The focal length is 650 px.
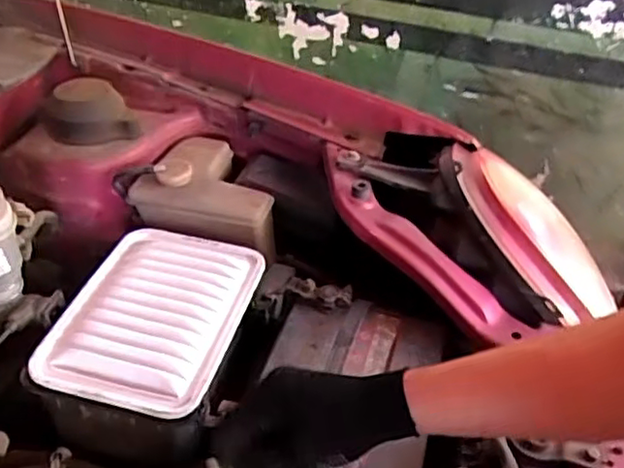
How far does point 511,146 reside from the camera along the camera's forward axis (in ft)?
5.406

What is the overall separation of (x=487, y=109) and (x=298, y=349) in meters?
1.136

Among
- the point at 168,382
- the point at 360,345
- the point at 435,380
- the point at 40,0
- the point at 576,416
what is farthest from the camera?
the point at 40,0

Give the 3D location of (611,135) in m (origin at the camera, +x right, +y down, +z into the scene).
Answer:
(0.729, -0.240, 1.607)

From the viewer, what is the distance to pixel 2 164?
2.286 feet

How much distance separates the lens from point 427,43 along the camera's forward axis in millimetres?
1500

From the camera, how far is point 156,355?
56.9 centimetres

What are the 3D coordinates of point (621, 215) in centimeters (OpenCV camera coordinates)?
(78.2, -4.6, 166.3)

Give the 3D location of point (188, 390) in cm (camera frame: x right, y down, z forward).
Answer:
(-10.6, 13.5, 55.2)

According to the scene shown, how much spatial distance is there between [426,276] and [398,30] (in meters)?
0.992

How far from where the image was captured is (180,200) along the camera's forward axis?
69.8 centimetres

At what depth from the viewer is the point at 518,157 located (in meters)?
1.655

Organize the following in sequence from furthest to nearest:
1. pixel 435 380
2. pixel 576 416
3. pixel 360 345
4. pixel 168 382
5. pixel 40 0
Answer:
pixel 40 0, pixel 360 345, pixel 168 382, pixel 435 380, pixel 576 416

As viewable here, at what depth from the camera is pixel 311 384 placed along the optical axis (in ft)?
1.578

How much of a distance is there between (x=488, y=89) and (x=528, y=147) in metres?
0.185

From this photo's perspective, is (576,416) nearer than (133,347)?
Yes

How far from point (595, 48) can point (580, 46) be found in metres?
0.032

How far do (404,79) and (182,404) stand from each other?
128.1 centimetres

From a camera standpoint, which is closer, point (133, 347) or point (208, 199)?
point (133, 347)

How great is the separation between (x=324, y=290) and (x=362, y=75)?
3.395 ft

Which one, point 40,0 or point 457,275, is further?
point 40,0

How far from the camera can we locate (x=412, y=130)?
74.0cm

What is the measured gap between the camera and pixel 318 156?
787 mm
